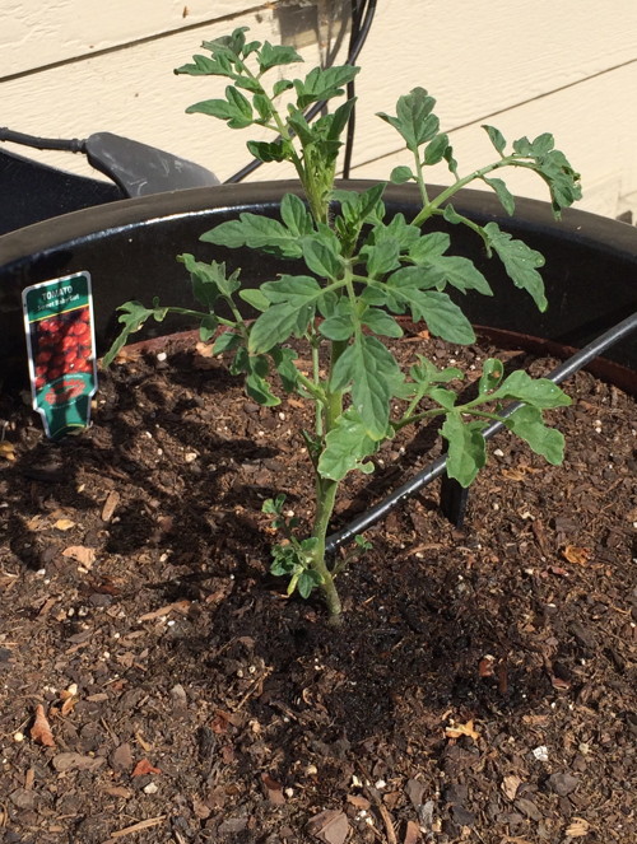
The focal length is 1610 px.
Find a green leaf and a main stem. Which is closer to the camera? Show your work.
Green leaf: at (368, 382), depth ≈ 80.2 cm
Main stem: at (328, 502), depth ≈ 96.0 cm
Compare the depths: 80.2 < 96.0
Closer: green leaf
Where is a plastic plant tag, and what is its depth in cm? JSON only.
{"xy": [61, 351], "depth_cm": 110.9}
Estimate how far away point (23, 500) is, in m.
1.11
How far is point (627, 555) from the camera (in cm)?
108.4
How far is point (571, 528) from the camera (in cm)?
110.1
